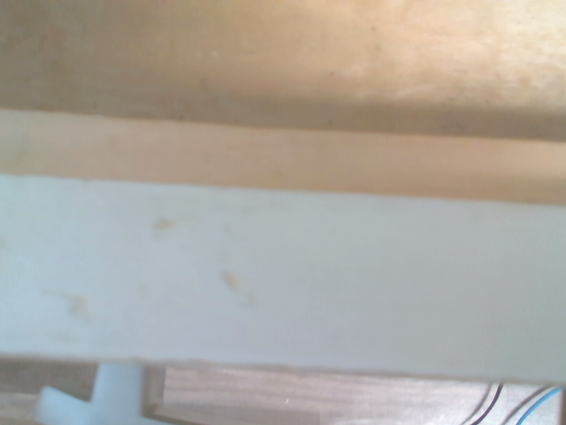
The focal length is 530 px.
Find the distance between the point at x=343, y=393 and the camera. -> 85.9 cm.
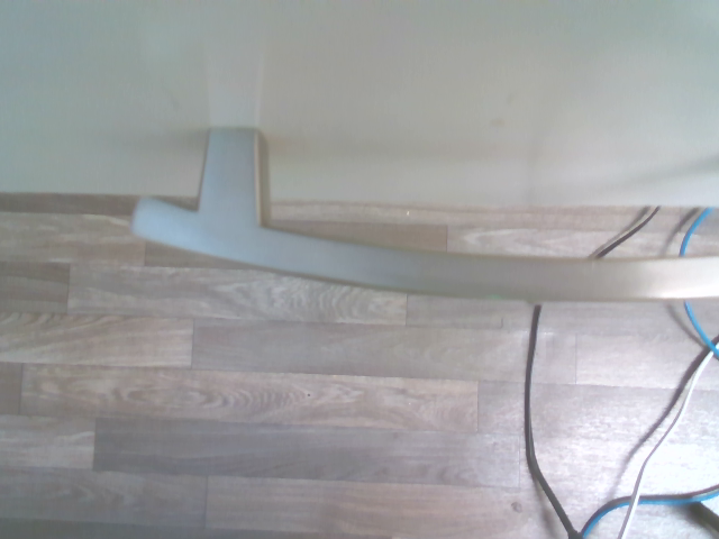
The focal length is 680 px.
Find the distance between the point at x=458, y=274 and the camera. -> 11.7 cm.
